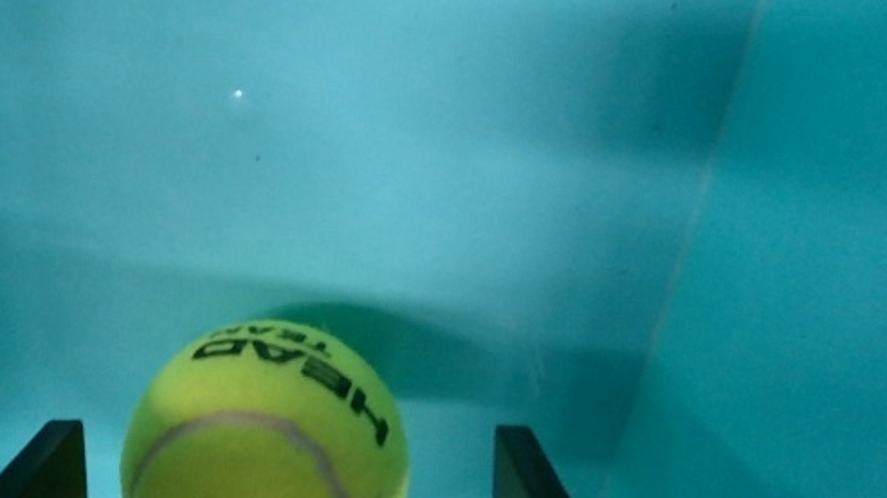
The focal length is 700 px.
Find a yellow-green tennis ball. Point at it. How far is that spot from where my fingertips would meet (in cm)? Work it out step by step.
Where the fingertips would meet: pixel (295, 441), depth ≈ 16.4 cm
Yellow-green tennis ball: pixel (267, 455), depth ≈ 14.1 cm
Ahead = object depth - fingertip depth = 14.1 - 16.4 = -2.3 cm
Right of the fingertips ≈ -0.4 cm
Down from the fingertips ≈ -0.5 cm
Total distance = √(ahead² + right² + down²) = √((-2.3)² + (-0.4)² + (-0.5)²) = 2.4 cm
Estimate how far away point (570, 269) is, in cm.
16.8
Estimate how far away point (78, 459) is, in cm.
14.8
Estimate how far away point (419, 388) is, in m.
0.19
